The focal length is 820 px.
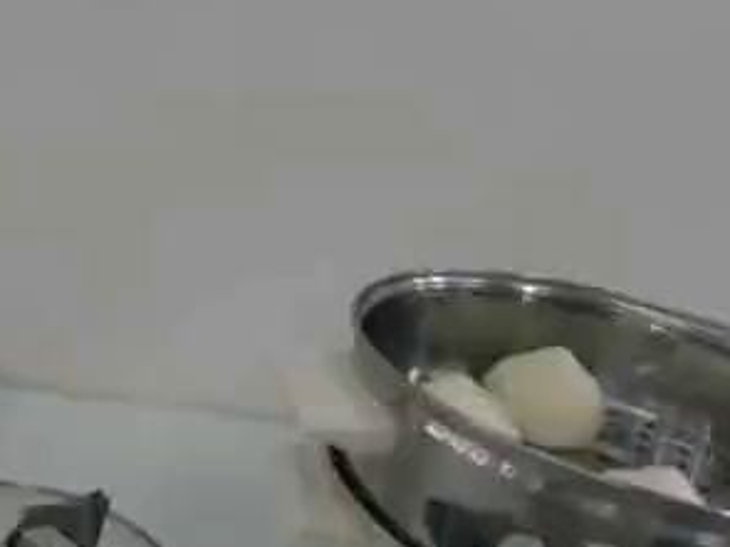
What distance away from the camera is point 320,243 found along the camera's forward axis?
0.716 m

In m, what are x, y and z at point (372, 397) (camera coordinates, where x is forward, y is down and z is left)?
(0.396, 0.060, -0.002)

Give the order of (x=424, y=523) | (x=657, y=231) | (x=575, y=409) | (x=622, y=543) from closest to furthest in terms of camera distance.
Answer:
1. (x=622, y=543)
2. (x=424, y=523)
3. (x=575, y=409)
4. (x=657, y=231)

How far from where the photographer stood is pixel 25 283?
2.284ft

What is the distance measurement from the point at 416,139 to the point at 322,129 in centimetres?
7.8

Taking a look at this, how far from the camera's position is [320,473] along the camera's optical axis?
1.437ft

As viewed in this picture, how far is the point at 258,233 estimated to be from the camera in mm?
707

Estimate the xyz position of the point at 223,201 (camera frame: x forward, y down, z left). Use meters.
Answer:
(0.692, -0.061, 0.122)

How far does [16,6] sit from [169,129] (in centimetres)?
15.4

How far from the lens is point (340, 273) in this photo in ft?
2.388

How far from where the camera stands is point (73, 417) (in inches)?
27.30

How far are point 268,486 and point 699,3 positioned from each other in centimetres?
50.9

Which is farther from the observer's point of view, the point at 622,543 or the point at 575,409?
the point at 575,409

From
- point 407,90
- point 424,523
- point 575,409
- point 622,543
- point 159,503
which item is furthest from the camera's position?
point 407,90

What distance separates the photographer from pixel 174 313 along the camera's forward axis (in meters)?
0.722

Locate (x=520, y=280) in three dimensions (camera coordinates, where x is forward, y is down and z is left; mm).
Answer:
(572, 6, -101)

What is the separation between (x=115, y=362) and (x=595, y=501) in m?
0.519

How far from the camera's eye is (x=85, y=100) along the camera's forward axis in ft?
2.127

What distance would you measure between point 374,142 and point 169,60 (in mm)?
180

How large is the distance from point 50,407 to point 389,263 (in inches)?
13.03

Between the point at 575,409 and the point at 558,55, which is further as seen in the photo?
the point at 558,55

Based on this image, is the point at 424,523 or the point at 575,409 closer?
the point at 424,523

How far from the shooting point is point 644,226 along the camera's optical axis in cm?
75.0
